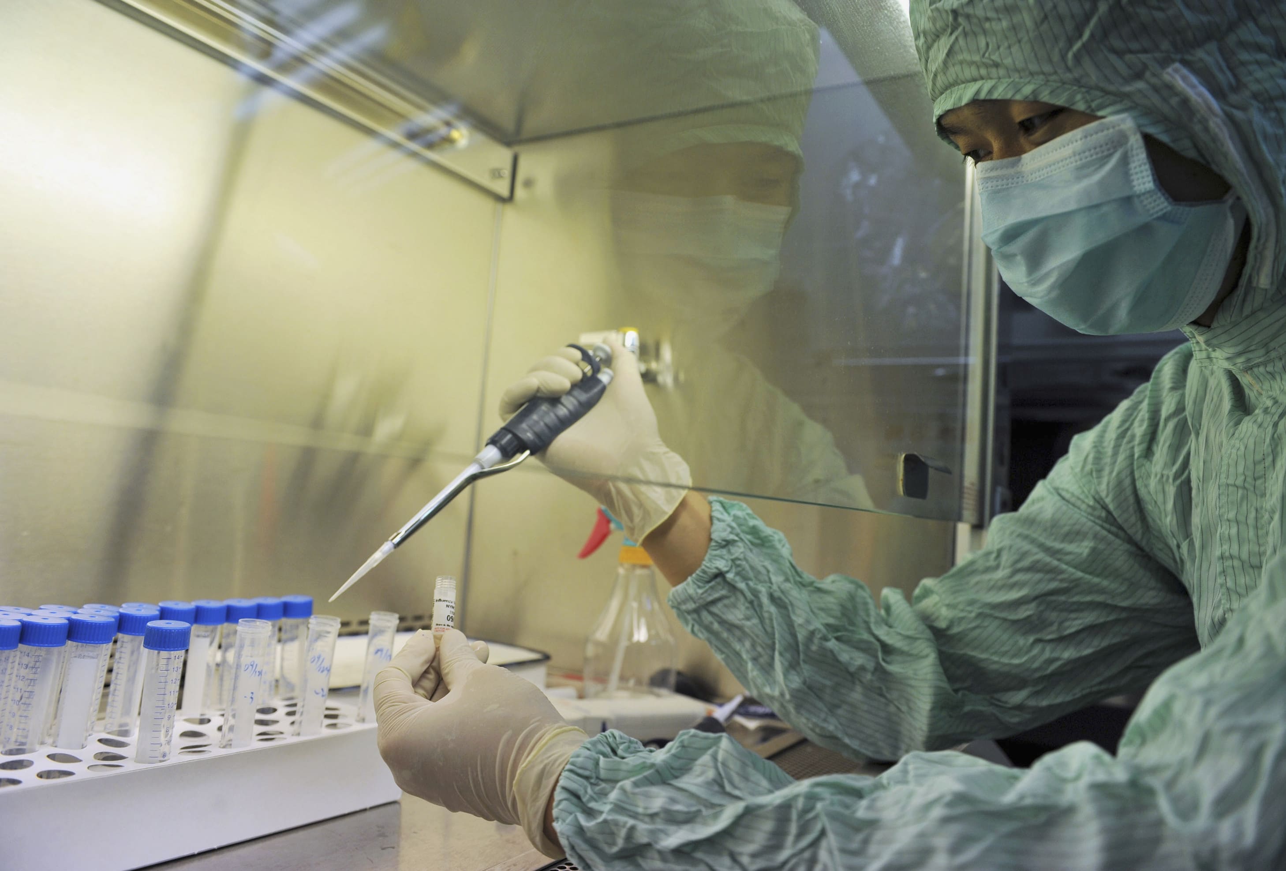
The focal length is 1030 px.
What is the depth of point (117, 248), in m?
0.82
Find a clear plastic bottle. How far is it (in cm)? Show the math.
Pixel: (632, 636)
Edges: (625, 695), (639, 547)
Size in pixels = √((639 − 625)² + (695 − 547)²) = 149 px
Physical size ≈ 16.1 cm
Distance from the camera = focal length × physical size ÷ size in pixels = 1030 × 16.1 ÷ 149 = 111.3 cm
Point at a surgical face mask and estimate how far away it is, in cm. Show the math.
Pixel: (1105, 233)
Edges: (979, 181), (1220, 282)
Size in pixels = √((1220 − 979)² + (282 − 181)²) = 261 px
Physical size ≈ 16.8 cm
Distance from the camera = focal length × physical size ÷ size in pixels = 1030 × 16.8 ÷ 261 = 66.3 cm
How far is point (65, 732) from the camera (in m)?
0.64
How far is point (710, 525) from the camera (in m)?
0.88
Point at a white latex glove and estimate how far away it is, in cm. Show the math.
Pixel: (471, 735)
Edges: (386, 665), (561, 850)
Size in pixels = √((561 − 386)² + (850 − 665)²) = 255 px
Physical size ≈ 14.3 cm
Distance from the camera = focal length × physical size ÷ size in pixels = 1030 × 14.3 ÷ 255 = 57.8 cm
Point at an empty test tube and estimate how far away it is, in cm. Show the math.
Pixel: (161, 687)
Edges: (151, 762), (170, 620)
Size in pixels = √((170 − 151)² + (762 − 620)²) = 143 px
Physical size ≈ 9.0 cm
Distance from the camera = focal length × physical size ÷ size in pixels = 1030 × 9.0 ÷ 143 = 64.8 cm
